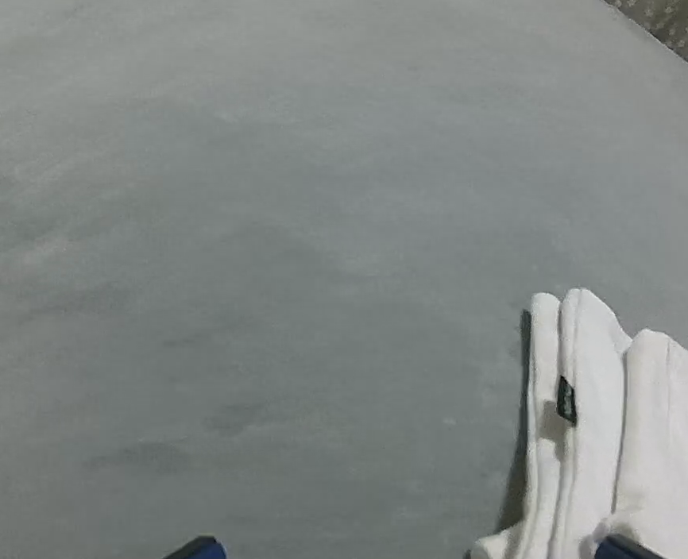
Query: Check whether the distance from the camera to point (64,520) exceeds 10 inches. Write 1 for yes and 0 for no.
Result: 0
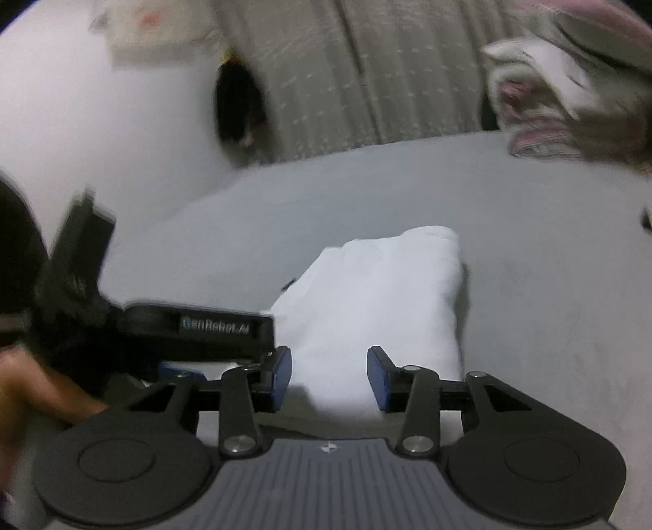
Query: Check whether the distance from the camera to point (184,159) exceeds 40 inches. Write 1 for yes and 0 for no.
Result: 1
